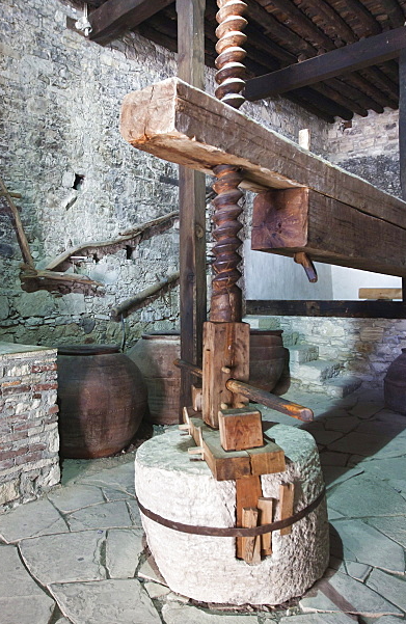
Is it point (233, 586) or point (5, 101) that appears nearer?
point (233, 586)

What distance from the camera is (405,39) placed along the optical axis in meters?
5.14

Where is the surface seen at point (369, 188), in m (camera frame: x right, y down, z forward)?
(1.09, -0.82, 3.15)

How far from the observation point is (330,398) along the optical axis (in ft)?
20.1

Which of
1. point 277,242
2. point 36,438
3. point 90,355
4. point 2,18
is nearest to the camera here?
point 277,242

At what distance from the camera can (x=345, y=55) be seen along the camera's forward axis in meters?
5.48

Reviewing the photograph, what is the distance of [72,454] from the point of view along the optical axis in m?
3.76

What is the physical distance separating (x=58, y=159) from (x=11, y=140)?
0.56 metres

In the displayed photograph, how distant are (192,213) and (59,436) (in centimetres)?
206

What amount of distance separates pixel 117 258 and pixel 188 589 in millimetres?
4196

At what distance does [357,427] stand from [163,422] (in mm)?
1909

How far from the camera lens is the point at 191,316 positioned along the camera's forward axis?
407cm

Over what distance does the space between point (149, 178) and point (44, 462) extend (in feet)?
13.3

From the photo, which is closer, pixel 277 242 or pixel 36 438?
pixel 277 242

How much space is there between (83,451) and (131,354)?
1291mm

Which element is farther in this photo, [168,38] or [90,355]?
[168,38]

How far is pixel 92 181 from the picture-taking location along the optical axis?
5.52m

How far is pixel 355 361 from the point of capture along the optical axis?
717 centimetres

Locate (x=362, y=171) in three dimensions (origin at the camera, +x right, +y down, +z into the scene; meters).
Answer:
(3.21, -2.86, 9.65)

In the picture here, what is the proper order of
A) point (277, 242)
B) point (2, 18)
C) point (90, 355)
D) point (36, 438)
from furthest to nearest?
point (2, 18), point (90, 355), point (36, 438), point (277, 242)

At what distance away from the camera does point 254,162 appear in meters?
2.11

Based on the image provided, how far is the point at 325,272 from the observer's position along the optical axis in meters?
9.96

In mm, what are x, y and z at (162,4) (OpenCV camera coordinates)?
(-398, -3007, 4418)
